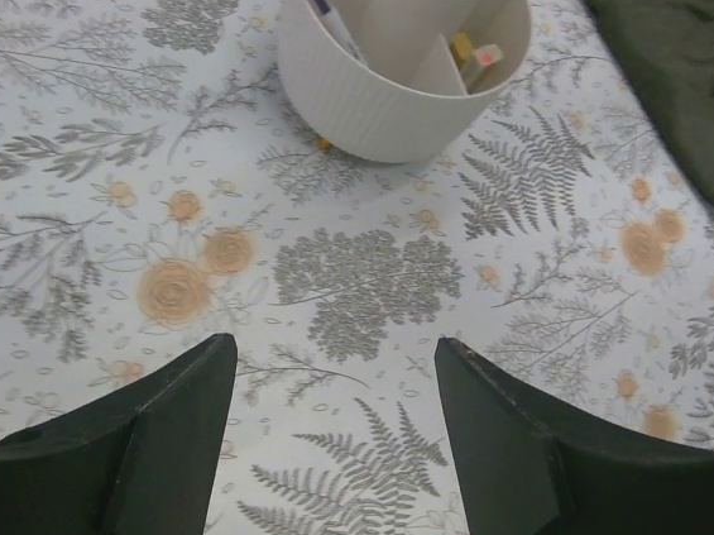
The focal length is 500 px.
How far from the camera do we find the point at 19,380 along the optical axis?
247mm

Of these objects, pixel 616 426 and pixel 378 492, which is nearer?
pixel 616 426

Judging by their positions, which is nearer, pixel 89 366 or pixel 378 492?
pixel 89 366

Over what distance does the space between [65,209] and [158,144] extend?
69 mm

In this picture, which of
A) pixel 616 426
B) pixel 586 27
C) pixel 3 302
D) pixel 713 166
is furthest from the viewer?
pixel 586 27

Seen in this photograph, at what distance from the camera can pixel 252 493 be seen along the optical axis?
265 mm

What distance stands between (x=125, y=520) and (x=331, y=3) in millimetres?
266

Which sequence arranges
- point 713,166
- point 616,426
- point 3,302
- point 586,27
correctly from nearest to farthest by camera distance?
point 616,426
point 3,302
point 713,166
point 586,27

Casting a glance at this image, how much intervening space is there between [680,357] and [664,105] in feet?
0.73

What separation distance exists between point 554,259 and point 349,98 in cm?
20.4

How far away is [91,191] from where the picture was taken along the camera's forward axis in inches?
11.35

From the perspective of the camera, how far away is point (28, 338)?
0.835 ft

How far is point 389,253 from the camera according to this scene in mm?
338

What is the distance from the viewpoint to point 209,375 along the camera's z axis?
0.395 feet

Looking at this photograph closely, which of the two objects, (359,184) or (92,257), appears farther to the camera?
(359,184)

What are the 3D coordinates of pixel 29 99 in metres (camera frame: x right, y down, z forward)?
(-0.198, -0.102, 0.294)

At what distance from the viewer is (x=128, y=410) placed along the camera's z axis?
8.5 centimetres

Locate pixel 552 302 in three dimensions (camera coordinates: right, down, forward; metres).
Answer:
(0.144, 0.026, 0.369)

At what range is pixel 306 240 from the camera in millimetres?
322

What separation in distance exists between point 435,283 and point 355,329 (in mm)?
67

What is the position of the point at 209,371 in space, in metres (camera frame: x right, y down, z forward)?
(-0.037, 0.026, 0.120)

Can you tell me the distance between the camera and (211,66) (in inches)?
13.38

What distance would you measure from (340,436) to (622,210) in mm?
303
